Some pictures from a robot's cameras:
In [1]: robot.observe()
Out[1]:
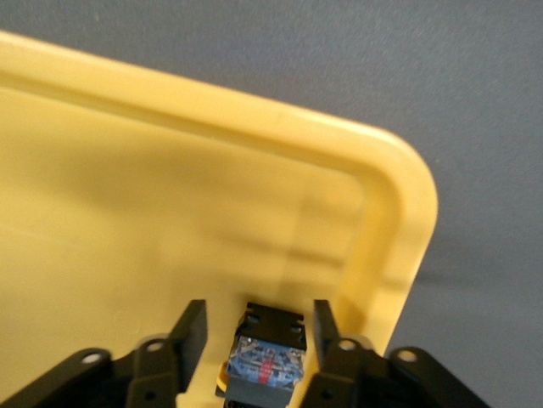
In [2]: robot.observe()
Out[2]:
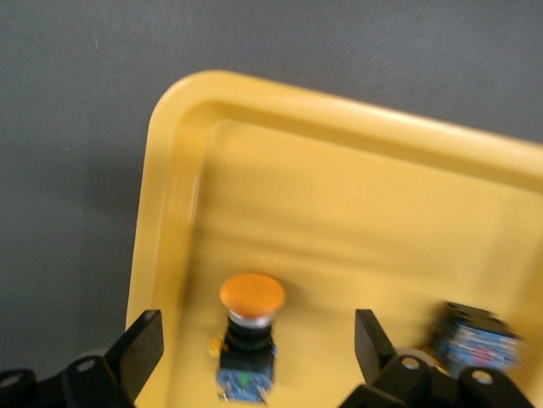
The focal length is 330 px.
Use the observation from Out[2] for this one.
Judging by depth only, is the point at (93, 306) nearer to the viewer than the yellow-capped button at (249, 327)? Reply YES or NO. NO.
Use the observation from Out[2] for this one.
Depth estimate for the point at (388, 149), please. Approximately 18.9 centimeters.
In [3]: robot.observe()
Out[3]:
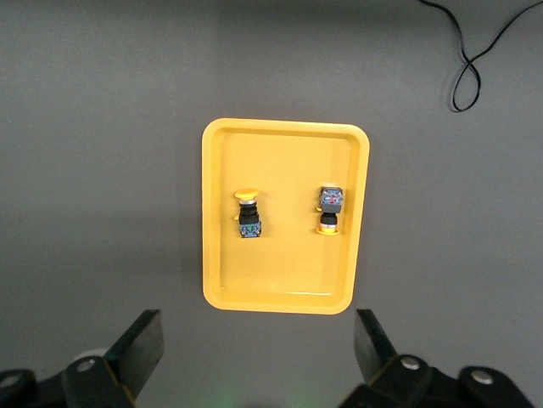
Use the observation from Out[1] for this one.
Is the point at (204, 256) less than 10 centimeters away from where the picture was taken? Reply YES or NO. NO.
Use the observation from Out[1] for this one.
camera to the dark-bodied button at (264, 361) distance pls Approximately 15.4 centimeters.
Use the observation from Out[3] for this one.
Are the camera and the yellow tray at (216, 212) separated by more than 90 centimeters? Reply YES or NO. NO.
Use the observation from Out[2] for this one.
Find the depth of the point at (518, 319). Approximately 20.9 centimeters.
